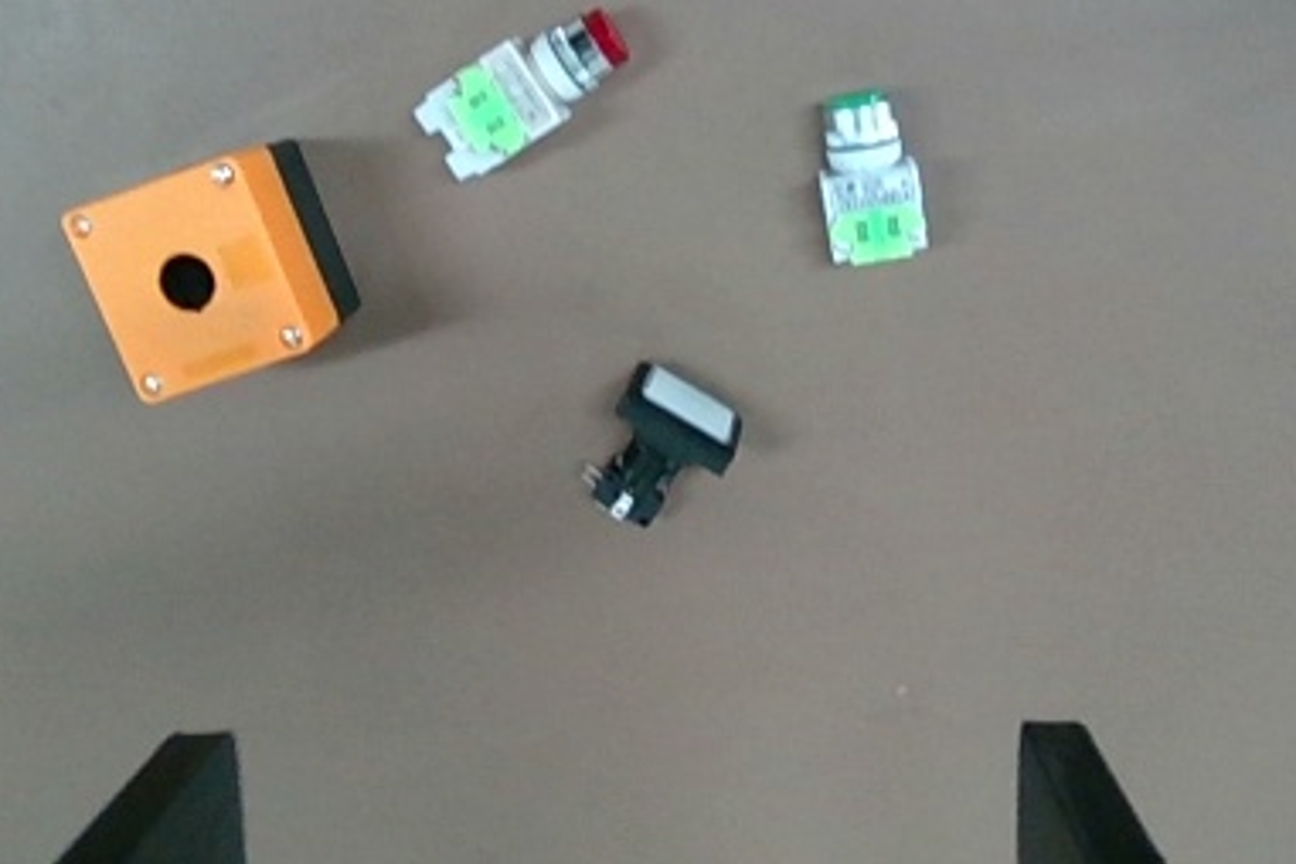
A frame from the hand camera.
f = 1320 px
width of the orange box @ (216, 270)? Give it in mm. Reply in plain English.
89 millimeters or so.
Distance of the orange box @ (216, 270) from the lens? Give it in mm. Reply in plain English.
Roughly 484 millimeters from the viewpoint.
